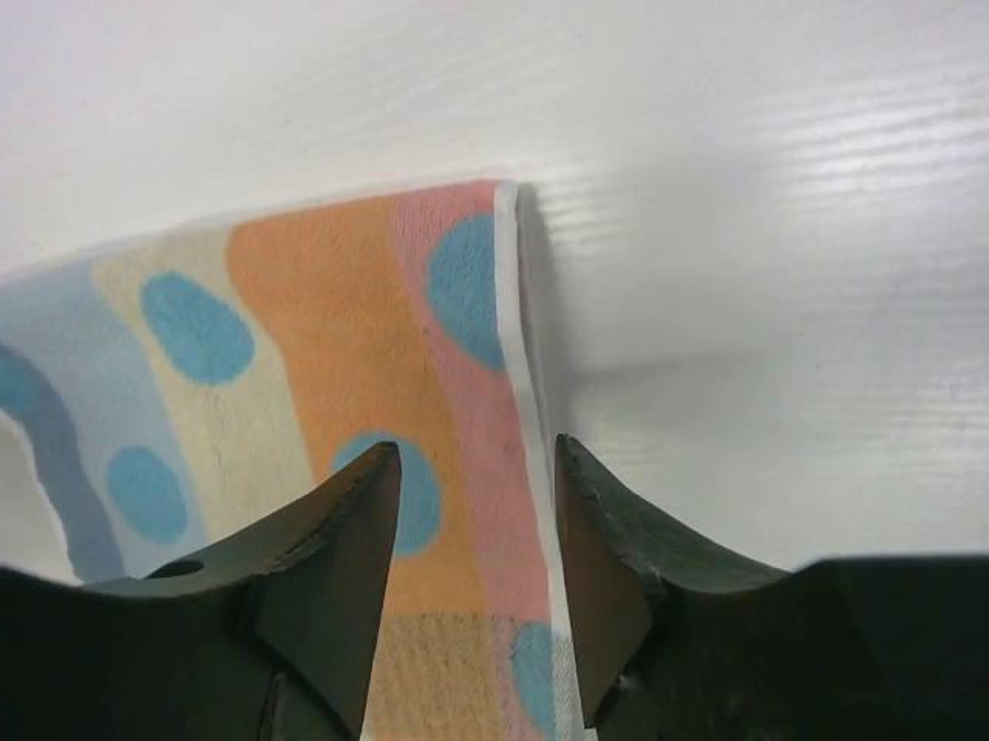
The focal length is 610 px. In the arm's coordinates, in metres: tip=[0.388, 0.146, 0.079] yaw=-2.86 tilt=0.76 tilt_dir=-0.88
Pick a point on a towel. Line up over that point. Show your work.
Towel: pixel (193, 374)
Spot straight below the gripper: (524, 418)
Gap right in the image ≈ -0.134 m
Gap up in the image ≈ 0.005 m
Image right, in the arm's axes = (cos(yaw), sin(yaw)) = (cos(-2.86), sin(-2.86)) = (-0.961, -0.278)
Image up, in the arm's axes = (-sin(yaw), cos(yaw)) = (0.278, -0.961)
Move = gap right · image right + gap up · image up = -0.134 · (-0.961, -0.278) + 0.005 · (0.278, -0.961) = (0.130, 0.032) m
Target = tip + move = (0.388, 0.146) + (0.130, 0.032) = (0.518, 0.178) m
Distance to move = √(0.130² + 0.032²) = 0.134 m
Lined up already (within 0.02 m)? 0.134 ≥ 0.02, so no
